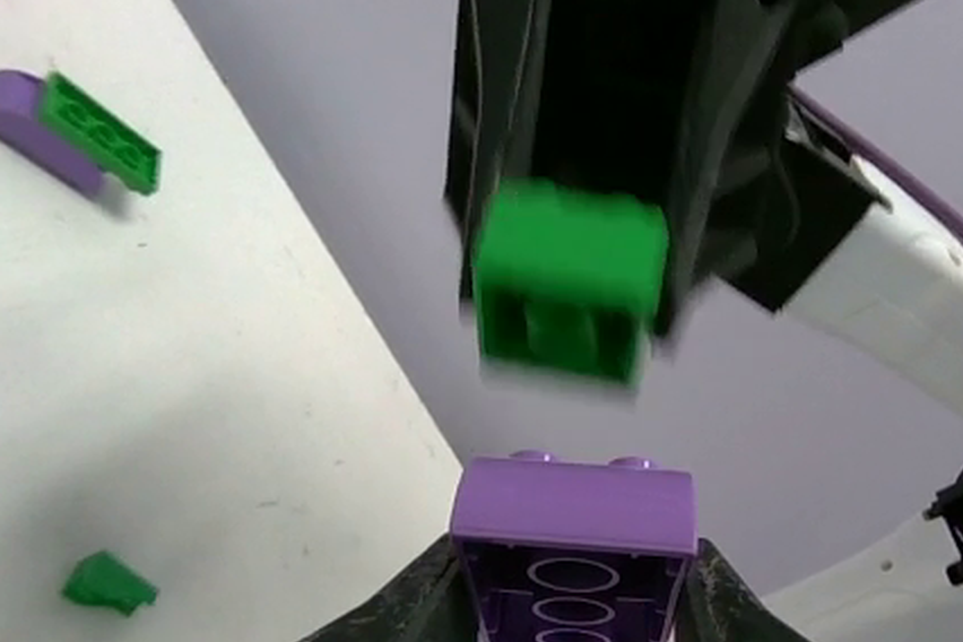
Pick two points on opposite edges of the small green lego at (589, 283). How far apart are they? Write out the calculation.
True size ≈ 3.3 cm
Edge pixels: (473, 262), (659, 296)
Apparent size = √((659 - 473)² + (296 - 262)²) = 189 px
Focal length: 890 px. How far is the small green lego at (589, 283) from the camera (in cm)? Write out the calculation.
Depth = focal length · true size / apparent size = 890 · 3.3 / 189 = 15.5 cm
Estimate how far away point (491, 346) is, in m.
0.168
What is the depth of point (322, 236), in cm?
73.8
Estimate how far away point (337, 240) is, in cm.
73.9
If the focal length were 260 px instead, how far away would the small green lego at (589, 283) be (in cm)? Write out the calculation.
Depth = focal length · true size / apparent size = 260 · 3.3 / 189 = 4.5 cm
